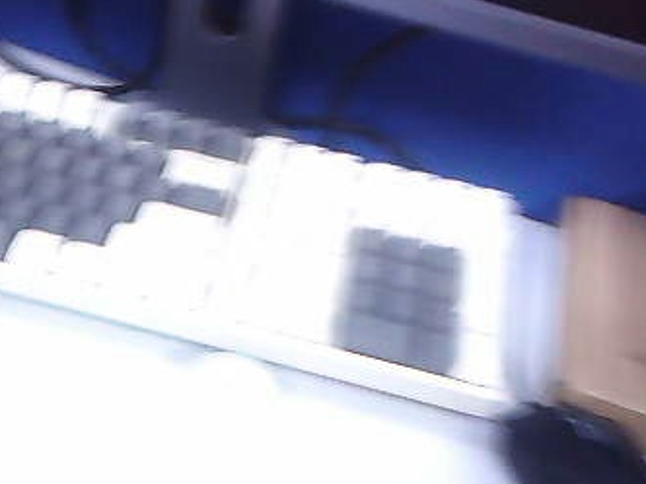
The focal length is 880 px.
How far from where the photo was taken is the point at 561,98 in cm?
54.4

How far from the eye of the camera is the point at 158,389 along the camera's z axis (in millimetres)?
416

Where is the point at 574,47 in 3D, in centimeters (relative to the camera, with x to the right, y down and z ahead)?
(10.4, -8.1, 38.7)

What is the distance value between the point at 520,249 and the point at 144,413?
280mm

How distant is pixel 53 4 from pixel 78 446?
32.9 centimetres

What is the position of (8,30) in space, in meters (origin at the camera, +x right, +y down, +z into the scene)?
(-0.218, -0.148, 0.600)

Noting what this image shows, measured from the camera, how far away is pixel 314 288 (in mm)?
442

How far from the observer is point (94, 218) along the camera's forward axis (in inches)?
17.29

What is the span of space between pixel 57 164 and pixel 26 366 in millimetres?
112

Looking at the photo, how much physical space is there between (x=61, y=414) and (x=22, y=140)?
157 mm

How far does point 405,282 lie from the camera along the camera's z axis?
455 millimetres

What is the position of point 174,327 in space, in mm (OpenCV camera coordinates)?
(-71, 41, 419)

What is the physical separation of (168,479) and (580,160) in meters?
0.328

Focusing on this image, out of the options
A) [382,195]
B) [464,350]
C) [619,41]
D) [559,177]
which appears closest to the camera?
[619,41]

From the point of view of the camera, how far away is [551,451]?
416 mm

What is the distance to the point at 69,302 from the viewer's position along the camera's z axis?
417 mm

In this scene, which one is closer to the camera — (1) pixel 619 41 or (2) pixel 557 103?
(1) pixel 619 41

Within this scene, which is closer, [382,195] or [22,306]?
[22,306]

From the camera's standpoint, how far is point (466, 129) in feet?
1.867

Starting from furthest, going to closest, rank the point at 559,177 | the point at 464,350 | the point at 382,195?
the point at 559,177, the point at 382,195, the point at 464,350

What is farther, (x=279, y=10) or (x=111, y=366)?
(x=279, y=10)

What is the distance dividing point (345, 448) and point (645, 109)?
272mm

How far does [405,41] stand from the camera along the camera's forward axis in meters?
0.540
